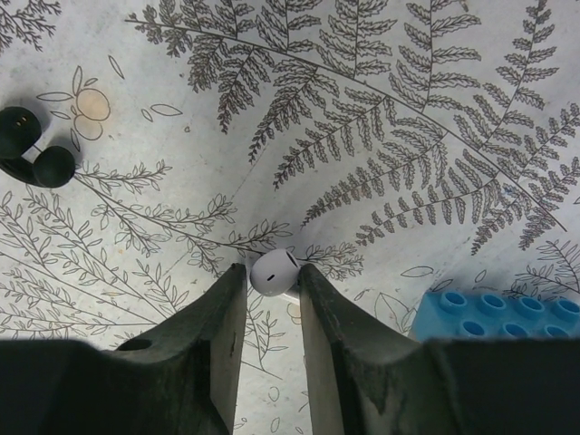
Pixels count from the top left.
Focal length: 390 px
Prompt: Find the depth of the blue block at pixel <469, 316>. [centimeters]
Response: 14.8 centimeters.

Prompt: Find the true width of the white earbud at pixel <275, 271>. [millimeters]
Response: 19 millimeters.

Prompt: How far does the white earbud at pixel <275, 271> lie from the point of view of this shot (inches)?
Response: 5.8 inches.

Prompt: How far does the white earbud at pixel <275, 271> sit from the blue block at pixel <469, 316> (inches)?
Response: 3.0 inches.

